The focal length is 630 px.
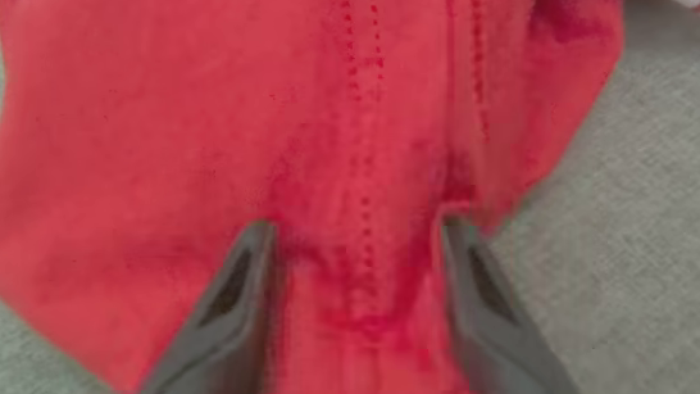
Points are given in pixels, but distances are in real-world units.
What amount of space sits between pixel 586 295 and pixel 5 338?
0.377 feet

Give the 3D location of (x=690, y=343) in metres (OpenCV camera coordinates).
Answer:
(0.066, 0.028, 0.118)

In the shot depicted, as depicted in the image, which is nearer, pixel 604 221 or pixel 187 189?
pixel 187 189

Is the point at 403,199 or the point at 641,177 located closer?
the point at 403,199

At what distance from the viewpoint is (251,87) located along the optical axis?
110 millimetres

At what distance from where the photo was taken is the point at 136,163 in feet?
0.364

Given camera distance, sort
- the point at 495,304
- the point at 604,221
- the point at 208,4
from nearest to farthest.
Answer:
the point at 495,304, the point at 208,4, the point at 604,221

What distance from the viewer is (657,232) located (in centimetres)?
13.4

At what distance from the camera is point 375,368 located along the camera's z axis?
0.092 meters

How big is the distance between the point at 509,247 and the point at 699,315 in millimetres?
39

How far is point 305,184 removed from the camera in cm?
10.8

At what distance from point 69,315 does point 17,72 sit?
4.8 cm

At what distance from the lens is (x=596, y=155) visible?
5.81 inches

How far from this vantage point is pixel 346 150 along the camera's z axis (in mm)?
107

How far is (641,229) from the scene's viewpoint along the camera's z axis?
0.134 m

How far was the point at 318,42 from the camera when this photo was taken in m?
0.110

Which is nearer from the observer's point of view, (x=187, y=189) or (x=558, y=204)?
(x=187, y=189)

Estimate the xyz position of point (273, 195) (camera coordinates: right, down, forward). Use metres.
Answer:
(-0.013, 0.000, 0.108)

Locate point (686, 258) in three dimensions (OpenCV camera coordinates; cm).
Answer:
(7.1, 1.3, 12.9)

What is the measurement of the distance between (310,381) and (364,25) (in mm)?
61

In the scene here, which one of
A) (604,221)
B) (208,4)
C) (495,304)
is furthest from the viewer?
(604,221)

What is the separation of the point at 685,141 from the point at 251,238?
0.110 metres
